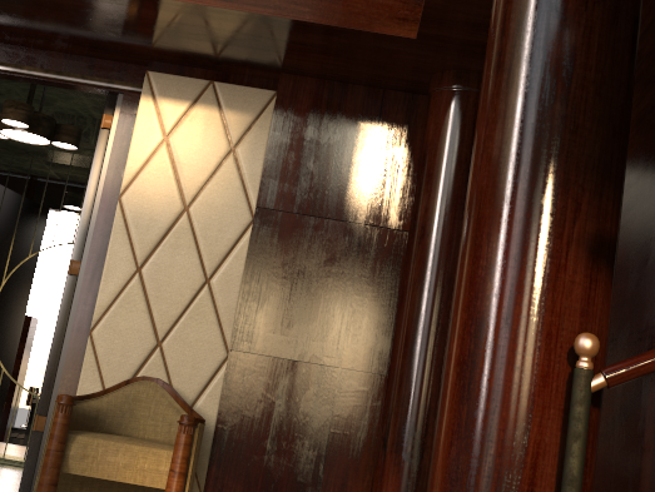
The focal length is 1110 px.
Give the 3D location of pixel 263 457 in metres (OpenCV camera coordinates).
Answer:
(-0.26, 0.85, 4.54)

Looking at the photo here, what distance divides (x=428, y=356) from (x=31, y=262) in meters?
3.30

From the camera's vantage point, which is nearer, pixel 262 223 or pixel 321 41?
pixel 321 41

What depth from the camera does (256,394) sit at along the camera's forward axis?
4.58 meters

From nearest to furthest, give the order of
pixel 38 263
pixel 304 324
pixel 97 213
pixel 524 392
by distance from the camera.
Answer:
1. pixel 524 392
2. pixel 304 324
3. pixel 97 213
4. pixel 38 263

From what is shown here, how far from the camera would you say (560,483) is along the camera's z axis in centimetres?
201

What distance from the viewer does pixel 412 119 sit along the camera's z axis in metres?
4.78

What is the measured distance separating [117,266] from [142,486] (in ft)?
3.02

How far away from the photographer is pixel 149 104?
4.89m

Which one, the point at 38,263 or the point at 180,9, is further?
the point at 38,263

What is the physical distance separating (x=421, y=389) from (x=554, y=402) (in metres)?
2.20

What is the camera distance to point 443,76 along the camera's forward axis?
445 centimetres

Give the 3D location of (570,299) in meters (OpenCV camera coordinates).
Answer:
(0.45, 0.10, 2.06)

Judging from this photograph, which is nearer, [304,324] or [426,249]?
[426,249]

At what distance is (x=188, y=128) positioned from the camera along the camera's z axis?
4865 millimetres

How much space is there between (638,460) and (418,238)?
2.28 meters

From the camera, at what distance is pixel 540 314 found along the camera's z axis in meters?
2.05

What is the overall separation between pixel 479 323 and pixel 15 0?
10.1 ft

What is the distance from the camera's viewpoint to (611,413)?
2376mm

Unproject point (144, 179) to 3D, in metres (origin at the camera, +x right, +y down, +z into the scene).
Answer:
(-0.79, -0.29, 4.82)

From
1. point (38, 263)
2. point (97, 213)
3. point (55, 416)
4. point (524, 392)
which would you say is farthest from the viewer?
point (38, 263)

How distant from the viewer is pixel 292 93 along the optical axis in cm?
480

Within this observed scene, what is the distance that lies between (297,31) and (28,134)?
2.02 metres
